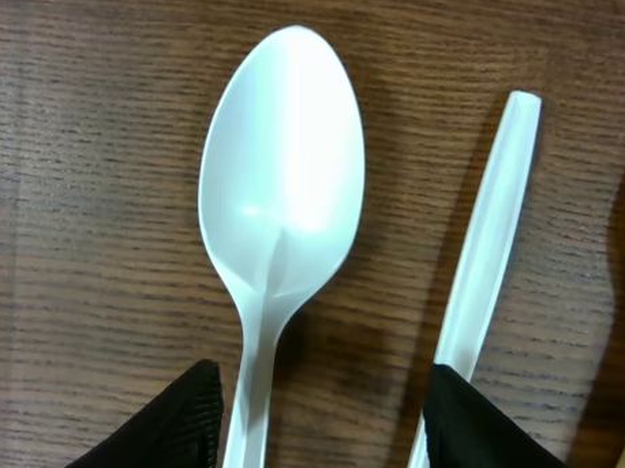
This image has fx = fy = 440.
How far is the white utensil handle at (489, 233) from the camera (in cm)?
10.8
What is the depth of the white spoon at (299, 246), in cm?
10.1
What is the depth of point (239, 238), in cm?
10.1
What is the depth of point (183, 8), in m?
0.110
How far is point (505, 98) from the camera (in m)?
0.111
